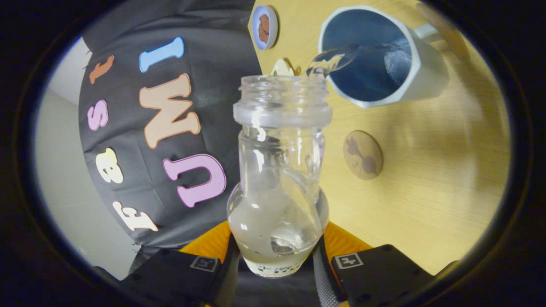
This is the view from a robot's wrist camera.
**Question:** How much distance lies between the spot at pixel (266, 212) and the bottle near (278, 177), point to point in m? Roughly is fine.
**Answer:** 0.02 m

**Question:** I need the actual distance from the spot at pixel (149, 150) to the spot at pixel (288, 195), not the on-screen one. (in m) Roughly is fine.
**Answer:** 0.90 m

**Question:** Looking at this photo, what's the depth of the bottle near (278, 177) in m? Roughly is fine.
**Answer:** 0.07 m

**Question:** farther from camera: the spot at pixel (199, 107) than the spot at pixel (266, 212)? Write 1 for yes and 0 for no.
**Answer:** 1

**Question:** If I'm looking through this camera, how far away is the spot at pixel (237, 171) in m? Roughly is fine.
**Answer:** 0.81 m

